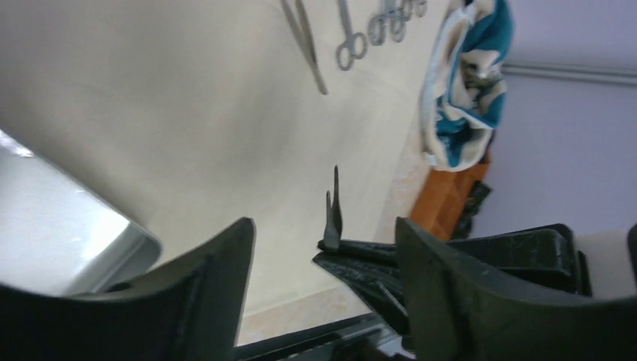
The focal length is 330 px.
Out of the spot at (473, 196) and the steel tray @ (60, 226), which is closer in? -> steel tray @ (60, 226)
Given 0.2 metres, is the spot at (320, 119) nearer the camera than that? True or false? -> false
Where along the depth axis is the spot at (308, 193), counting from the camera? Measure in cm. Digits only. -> 37.8
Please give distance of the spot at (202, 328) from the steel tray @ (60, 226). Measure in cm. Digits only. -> 17.1
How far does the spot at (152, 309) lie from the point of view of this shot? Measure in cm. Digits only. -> 6.1
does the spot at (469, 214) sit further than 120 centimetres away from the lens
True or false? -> false
